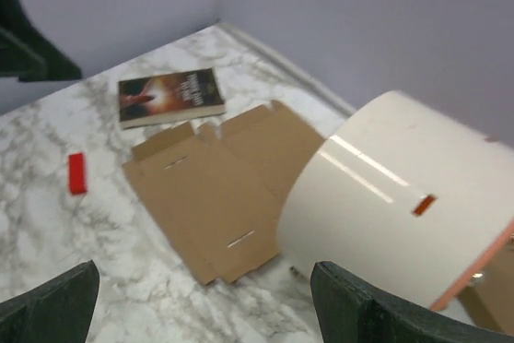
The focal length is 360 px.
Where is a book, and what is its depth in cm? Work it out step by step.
Location: (179, 96)
Edges: (119, 105), (218, 91)
Size in pixels = √((218 − 119)² + (105 − 91)²) = 100 px
Physical size ≈ 20.2 cm
Distance from the camera = focal length × physical size / size in pixels = 360 × 20.2 / 100 = 72.7 cm
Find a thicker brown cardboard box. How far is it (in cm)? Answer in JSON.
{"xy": [214, 191], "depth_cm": 62.1}
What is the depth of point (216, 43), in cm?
86.1
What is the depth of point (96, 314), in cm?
51.0
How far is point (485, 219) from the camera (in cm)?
28.7
